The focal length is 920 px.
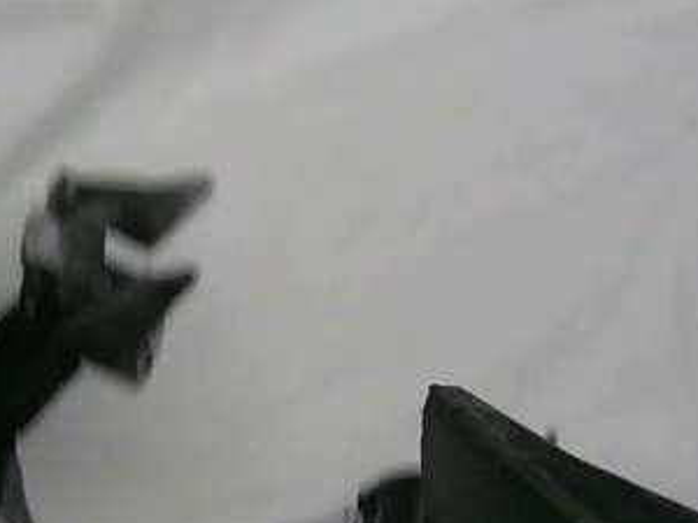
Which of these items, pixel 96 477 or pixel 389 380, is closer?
pixel 96 477

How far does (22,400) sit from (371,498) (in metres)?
0.149

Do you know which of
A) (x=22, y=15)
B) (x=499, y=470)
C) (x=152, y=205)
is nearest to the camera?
(x=499, y=470)

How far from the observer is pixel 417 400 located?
0.377m

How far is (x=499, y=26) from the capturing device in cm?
36.2

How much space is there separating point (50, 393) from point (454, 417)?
20.9 cm

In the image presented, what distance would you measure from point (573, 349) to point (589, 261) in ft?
0.125

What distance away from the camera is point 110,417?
32.1 cm

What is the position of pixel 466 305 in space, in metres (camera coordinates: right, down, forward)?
(0.046, 0.018, 0.378)

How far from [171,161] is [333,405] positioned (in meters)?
0.116

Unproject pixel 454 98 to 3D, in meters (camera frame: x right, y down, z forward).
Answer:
(0.039, -0.061, 0.359)

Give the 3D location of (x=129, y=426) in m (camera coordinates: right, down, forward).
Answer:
(-0.080, 0.060, 0.324)

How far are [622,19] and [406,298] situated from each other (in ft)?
0.460

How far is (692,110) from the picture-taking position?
410mm

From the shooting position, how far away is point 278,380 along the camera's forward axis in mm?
347

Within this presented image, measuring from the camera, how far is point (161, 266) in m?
0.319

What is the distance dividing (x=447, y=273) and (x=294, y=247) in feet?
0.220

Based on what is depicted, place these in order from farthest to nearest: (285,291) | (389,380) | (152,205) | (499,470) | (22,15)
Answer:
1. (389,380)
2. (285,291)
3. (152,205)
4. (22,15)
5. (499,470)

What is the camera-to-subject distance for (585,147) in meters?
0.389

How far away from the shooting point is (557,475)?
10.5 cm

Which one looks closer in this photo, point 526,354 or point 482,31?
point 482,31

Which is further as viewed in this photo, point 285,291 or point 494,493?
point 285,291

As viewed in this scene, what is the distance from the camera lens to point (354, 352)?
14.15 inches
